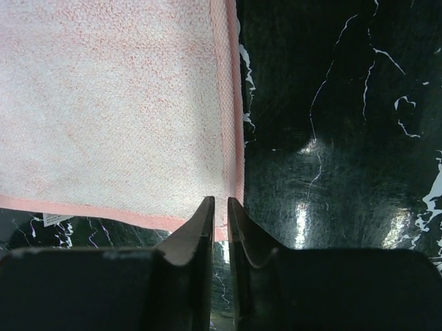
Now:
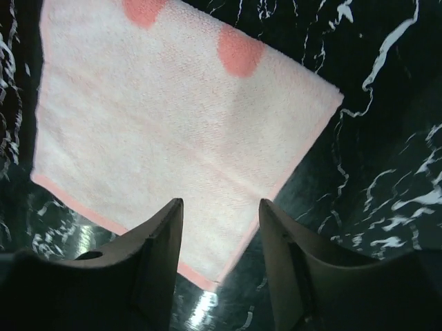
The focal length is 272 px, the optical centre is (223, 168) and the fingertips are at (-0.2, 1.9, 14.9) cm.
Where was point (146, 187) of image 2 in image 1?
[67, 135]
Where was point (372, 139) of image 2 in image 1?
out of view
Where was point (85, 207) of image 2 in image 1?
[32, 200]
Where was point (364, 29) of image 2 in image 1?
out of view
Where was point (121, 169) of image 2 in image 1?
[28, 129]
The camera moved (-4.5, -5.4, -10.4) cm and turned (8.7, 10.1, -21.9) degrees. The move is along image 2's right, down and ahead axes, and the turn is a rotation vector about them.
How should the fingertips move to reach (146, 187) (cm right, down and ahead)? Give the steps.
Same point in image 1: (67, 135)
Lens distortion: small
Corrected for the turn = (67, 135) rotated by (-8.7, -10.1, 21.9) degrees = (21, 103)
Parallax in x = 21 − 146 = -125 px
Pixels from centre = 21 − 223 = -202 px
Depth = (focal length × move right − pixels from centre × move ahead) / parallax = (272 × (-4.5) − (-202) × (-10.4)) / (-125) = (-1224 − 2100.8) / (-125) = -3324.8 / (-125) = 26.6 cm
Right of the camera = (x − centre x) × depth / focal length = (146 − 223) × 26.6 / 272 = -7.5 cm
Down from the camera = (y − centre y) × depth / focal length = (187 − 168) × 26.6 / 272 = 1.9 cm
Offset = (right, down, depth) − fingertips = (-7.5, 1.9, 26.6) − (-0.2, 1.9, 14.9) = (-7.3, 0.0, 11.7) cm
Between the fingers? no
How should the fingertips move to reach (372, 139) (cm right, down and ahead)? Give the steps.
Same point in image 1: out of view, so can't triangulate
Estimated depth ≈ 20.3 cm
Right of the camera = (x − centre x) × depth / focal length = (372 − 223) × 20.3 / 272 = 11.1 cm
Down from the camera = (y − centre y) × depth / focal length = (139 − 168) × 20.3 / 272 = -2.2 cm
Offset = (right, down, depth) − fingertips = (11.1, -2.2, 20.3) − (-0.2, 1.9, 14.9) = (11.3, -4.1, 5.4) cm
Between the fingers? no
